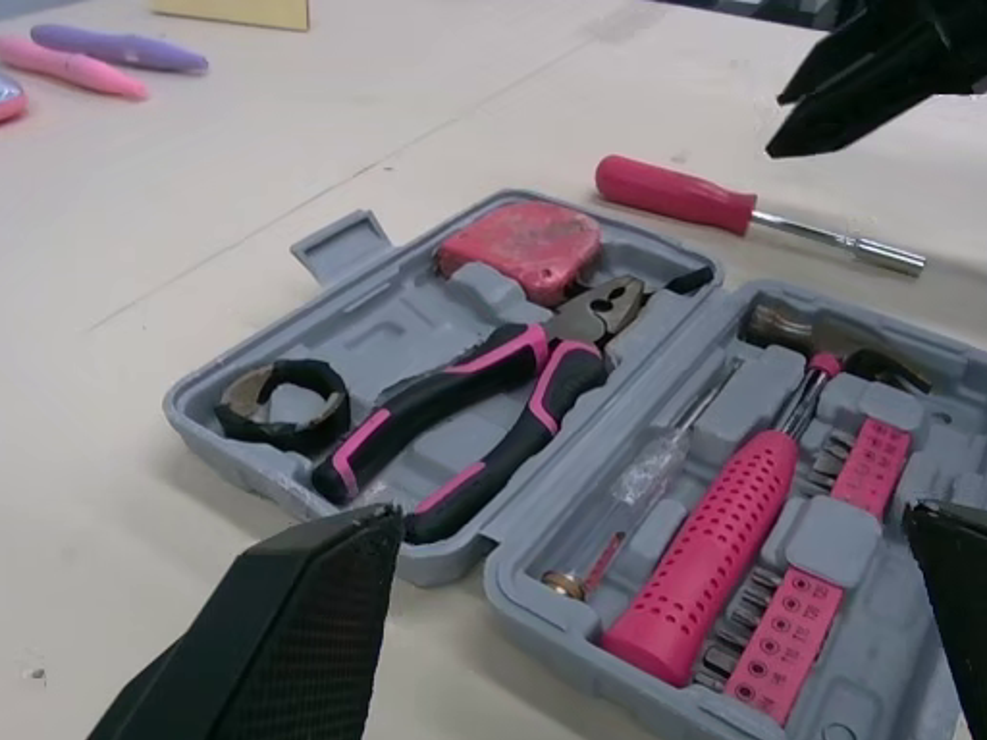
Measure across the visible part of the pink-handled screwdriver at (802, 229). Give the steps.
True size: about 16.9 cm
Opposite edges: (597, 173), (926, 263)
Apparent size = sqrt((926 - 597)^2 + (263 - 173)^2) = 341 px
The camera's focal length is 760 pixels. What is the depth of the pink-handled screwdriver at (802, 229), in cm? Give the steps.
Distance from the camera = focal length * true size / apparent size = 760 * 16.9 / 341 = 37.7 cm
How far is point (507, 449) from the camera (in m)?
0.225
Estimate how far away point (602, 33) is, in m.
0.616
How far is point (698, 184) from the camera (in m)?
0.377
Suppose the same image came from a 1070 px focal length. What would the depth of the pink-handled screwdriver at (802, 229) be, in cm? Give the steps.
Distance from the camera = focal length * true size / apparent size = 1070 * 16.9 / 341 = 53.0 cm
